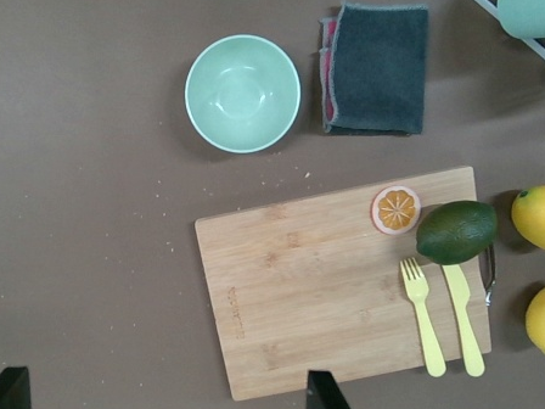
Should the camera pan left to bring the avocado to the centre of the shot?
no

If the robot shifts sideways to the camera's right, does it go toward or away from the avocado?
toward

